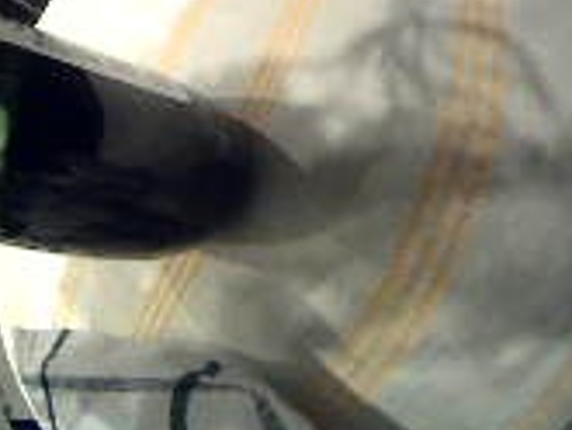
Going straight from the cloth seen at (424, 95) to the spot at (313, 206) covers 4.2 centimetres.
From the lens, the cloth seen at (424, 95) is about 6.1 centimetres away.
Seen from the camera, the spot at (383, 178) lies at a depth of 6.6 centimetres.
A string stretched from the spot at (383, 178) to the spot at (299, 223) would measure 2.5 centimetres.
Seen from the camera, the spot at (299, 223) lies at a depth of 7.5 centimetres.
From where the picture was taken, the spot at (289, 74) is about 7.7 centimetres away.
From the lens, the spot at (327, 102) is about 7.2 centimetres away.
